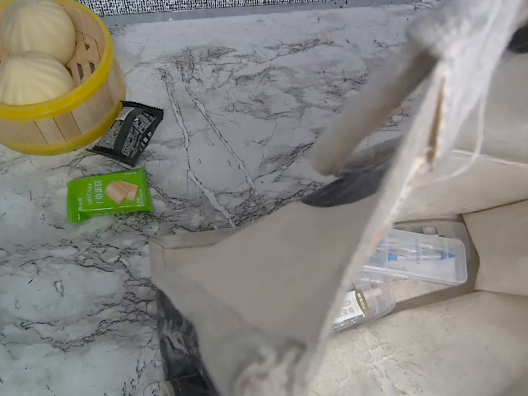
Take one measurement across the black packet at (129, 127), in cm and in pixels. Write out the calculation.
Real size ≈ 7.0 cm
Edge pixels: (110, 158), (144, 104)
Size in pixels = √((144 - 110)² + (158 - 104)²) = 64 px
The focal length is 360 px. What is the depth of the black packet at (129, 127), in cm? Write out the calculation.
Distance = focal length · real size / size in pixels = 360 · 7.0 / 64 = 39.4 cm
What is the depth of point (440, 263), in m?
0.327
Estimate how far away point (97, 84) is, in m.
0.369
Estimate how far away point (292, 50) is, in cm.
48.9
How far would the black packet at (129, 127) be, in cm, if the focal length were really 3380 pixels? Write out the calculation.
Distance = focal length · real size / size in pixels = 3380 · 7.0 / 64 = 369.7 cm
